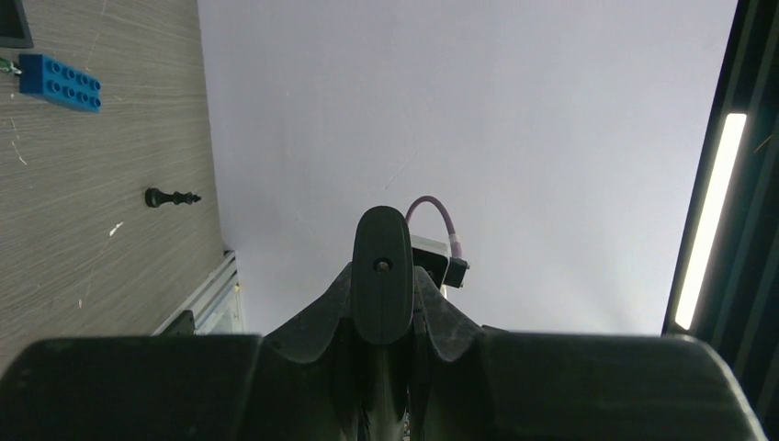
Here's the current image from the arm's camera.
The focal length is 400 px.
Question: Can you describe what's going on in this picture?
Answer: A sideways view past a dark gripper shows a few small items on a scratched grey wood-look surface, with a plain pale wall beyond it.

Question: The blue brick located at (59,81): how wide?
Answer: 35 mm.

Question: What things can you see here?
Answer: A blue toy brick, a black chess piece, a dark gripper, a cable and a long bright light.

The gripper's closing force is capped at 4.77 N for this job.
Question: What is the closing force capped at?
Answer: 4.77 N

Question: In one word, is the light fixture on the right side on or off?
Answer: On

